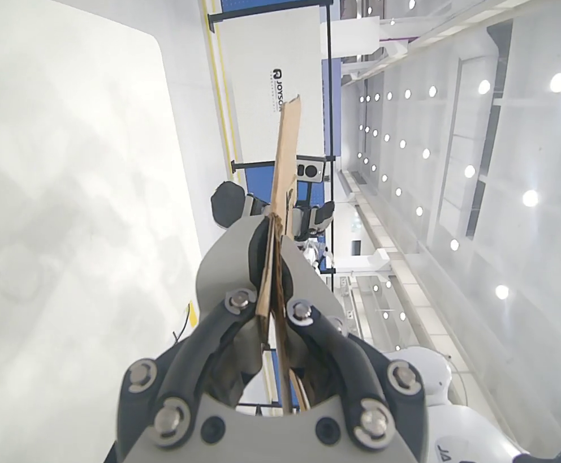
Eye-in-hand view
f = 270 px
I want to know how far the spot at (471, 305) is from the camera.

about 464 cm

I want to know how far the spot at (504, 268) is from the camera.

about 407 cm

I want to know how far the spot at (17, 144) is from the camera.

about 27 cm

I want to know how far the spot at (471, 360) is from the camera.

about 455 cm

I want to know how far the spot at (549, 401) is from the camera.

about 330 cm

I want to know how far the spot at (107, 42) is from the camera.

about 41 cm

